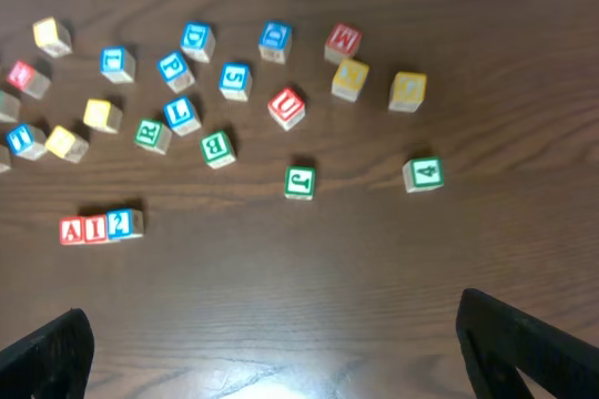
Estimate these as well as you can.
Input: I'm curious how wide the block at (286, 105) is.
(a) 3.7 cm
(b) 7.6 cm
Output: a
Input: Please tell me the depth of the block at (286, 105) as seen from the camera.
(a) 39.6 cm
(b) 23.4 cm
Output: a
